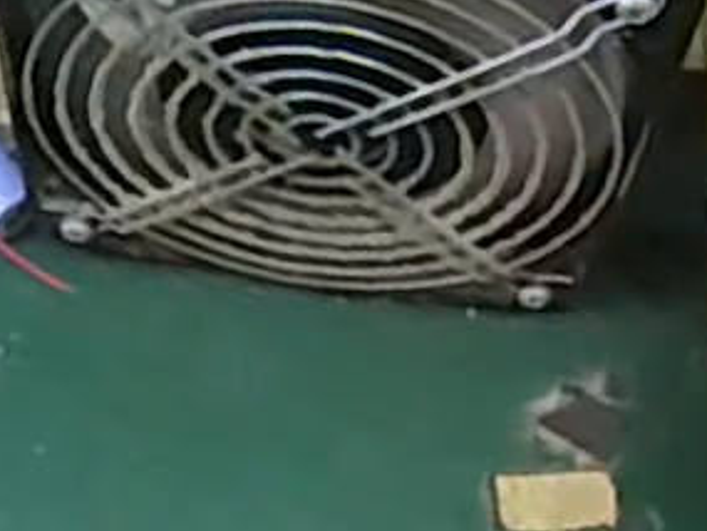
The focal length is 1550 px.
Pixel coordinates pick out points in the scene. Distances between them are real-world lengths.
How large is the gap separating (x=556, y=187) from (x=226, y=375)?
4.21 inches

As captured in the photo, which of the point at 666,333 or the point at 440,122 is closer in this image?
the point at 440,122

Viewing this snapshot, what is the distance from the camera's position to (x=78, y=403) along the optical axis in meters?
0.408

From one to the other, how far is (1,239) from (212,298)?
6.0 centimetres

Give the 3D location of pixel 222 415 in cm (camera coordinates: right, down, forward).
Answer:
(-3.4, 3.9, 40.8)

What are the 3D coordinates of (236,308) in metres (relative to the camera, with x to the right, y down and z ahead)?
(-0.032, 0.012, 0.421)

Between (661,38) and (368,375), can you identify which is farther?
(368,375)

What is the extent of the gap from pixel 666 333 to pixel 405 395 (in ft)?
0.240

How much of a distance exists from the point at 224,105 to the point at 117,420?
0.330 ft

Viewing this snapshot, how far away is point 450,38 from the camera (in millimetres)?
323

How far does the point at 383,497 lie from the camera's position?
0.398 m

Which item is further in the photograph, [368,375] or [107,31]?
[368,375]

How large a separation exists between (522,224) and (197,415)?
100 millimetres

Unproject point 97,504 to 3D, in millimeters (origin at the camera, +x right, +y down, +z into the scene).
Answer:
(-64, 60, 396)

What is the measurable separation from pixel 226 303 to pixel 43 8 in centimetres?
11.8

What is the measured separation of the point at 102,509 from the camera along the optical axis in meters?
0.395

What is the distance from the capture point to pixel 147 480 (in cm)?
40.0

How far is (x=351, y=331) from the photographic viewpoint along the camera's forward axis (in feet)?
1.377

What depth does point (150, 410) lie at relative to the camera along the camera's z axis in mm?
408

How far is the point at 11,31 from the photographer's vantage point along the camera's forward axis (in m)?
0.336

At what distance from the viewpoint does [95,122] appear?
356 mm
